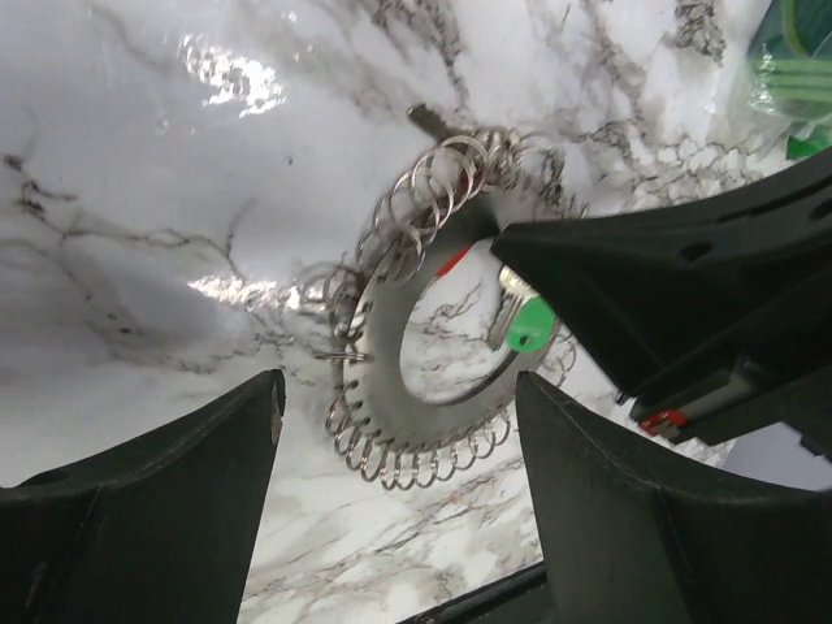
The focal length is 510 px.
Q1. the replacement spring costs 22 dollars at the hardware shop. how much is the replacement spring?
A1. the replacement spring costs 22 dollars.

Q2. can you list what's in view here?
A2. there's a ring with a wire coil around it, a key with a green head, some dark gripper parts and a clear bag with green stuff in it, all around a marble-patterned surface.

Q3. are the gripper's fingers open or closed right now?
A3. the gripper looks open, with a wide gap between its two fingers.

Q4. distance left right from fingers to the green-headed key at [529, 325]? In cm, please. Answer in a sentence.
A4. I'd say 6.2 cm to the right.

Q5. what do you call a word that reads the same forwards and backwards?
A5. a word like that is called a palindrome.

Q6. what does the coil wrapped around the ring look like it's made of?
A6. metal wire

